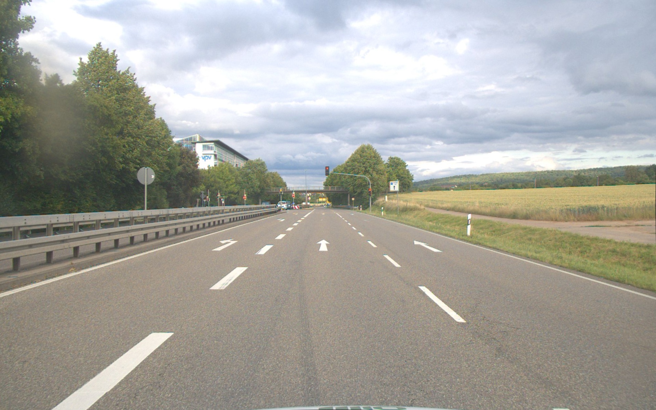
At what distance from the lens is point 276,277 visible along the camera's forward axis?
11.0m

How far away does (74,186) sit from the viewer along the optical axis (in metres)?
41.3

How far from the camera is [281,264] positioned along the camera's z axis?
43.0 feet

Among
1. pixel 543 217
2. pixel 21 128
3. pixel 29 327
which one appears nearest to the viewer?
pixel 29 327

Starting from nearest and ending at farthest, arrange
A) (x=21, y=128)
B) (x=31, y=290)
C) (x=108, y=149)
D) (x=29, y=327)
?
(x=29, y=327) → (x=31, y=290) → (x=21, y=128) → (x=108, y=149)

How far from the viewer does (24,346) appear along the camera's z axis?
19.2 feet

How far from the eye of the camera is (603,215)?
1297 inches

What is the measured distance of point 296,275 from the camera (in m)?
11.4

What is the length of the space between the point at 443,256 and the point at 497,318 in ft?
27.6

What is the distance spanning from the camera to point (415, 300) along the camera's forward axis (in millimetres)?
8520

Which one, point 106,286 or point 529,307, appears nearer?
point 529,307

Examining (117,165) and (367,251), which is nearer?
(367,251)

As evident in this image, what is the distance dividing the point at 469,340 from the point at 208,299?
4116mm

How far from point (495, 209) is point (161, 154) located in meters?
28.7

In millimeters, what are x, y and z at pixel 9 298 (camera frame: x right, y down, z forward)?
(-4962, 1408, 8462)

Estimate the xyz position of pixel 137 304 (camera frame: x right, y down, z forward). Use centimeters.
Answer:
(-287, 144, 808)

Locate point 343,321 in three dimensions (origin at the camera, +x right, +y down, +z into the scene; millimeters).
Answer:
(125, 1461, 7070)

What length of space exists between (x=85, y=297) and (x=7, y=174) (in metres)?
26.4

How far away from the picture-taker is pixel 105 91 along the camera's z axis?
4500cm

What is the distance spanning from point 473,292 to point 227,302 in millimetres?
4140

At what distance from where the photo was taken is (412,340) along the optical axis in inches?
241

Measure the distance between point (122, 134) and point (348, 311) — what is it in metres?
46.2

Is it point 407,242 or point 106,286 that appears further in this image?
point 407,242
